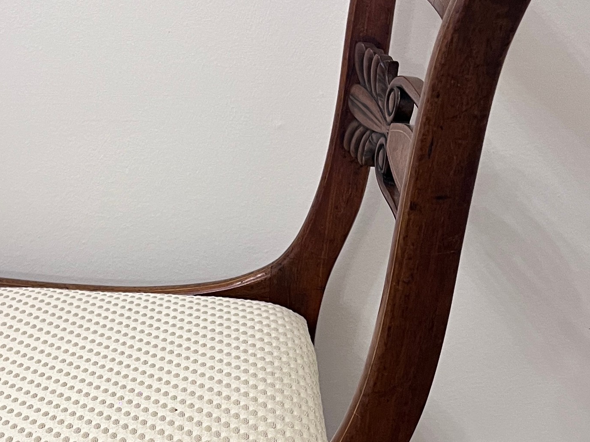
How far is the chair splat at pixel (381, 118) from where the picture was taken (metres)? Roughly is fine.
0.96m
